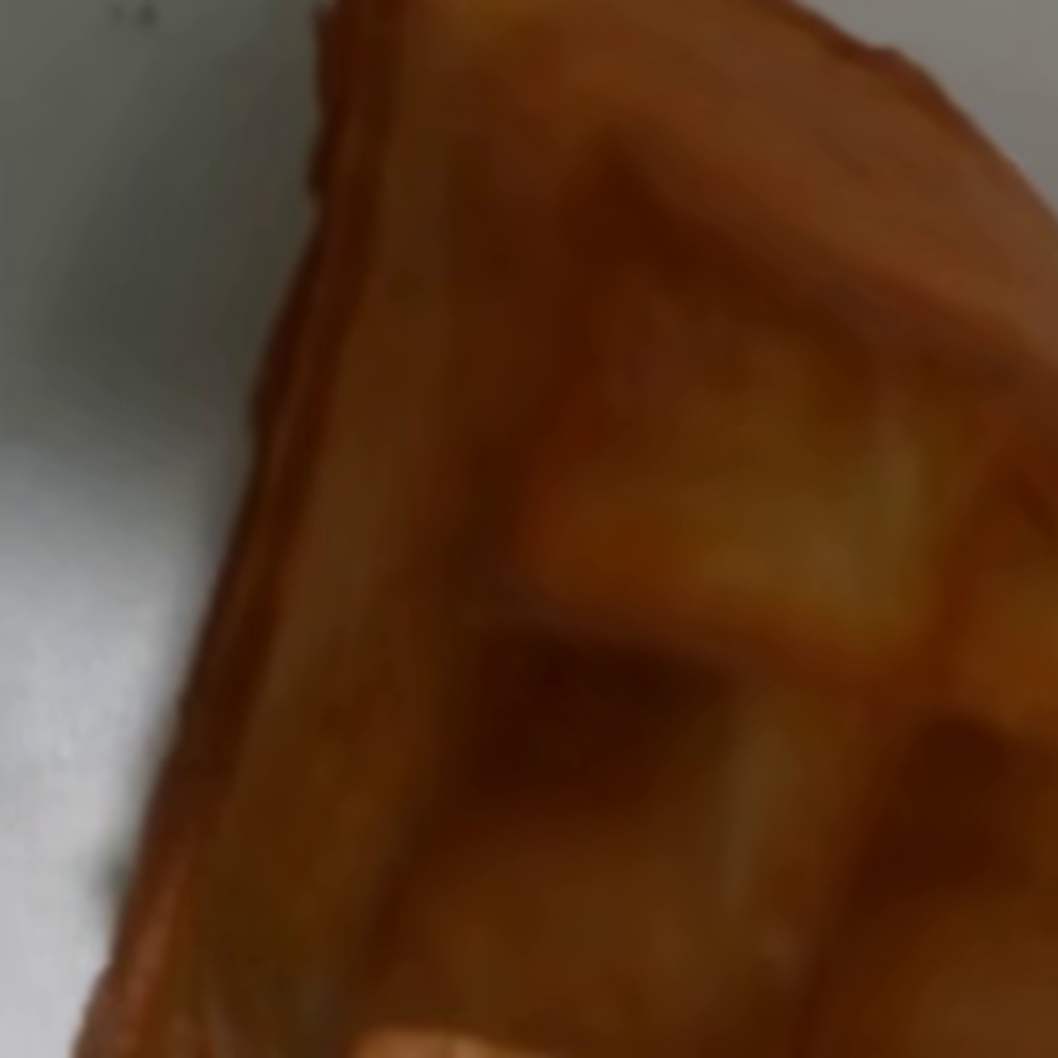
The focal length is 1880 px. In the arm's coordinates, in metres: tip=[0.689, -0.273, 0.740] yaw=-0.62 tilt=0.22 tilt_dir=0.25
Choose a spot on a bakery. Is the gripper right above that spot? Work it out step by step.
Bakery: at (774, 593)
Going straight down, the gripper lands at: (683, 803)
Error right in the image ≈ 0.001 m
Error up in the image ≈ 0.021 m
Image right, in the arm's axes = (cos(yaw), sin(yaw)) = (cos(-0.62), sin(-0.62)) = (0.814, -0.581)
Image up, in the arm's axes = (-sin(yaw), cos(yaw)) = (0.581, 0.814)
Move = error right × image right + error up × image up = 0.001 × (0.814, -0.581) + 0.021 × (0.581, 0.814) = (0.013, 0.017) m
Target = tip + move = (0.689, -0.273) + (0.013, 0.017) = (0.702, -0.256) m
Length of the move = √(0.013² + 0.017²) = 0.021 m
Lined up (within 0.02 m)? 0.021 ≥ 0.02, so no
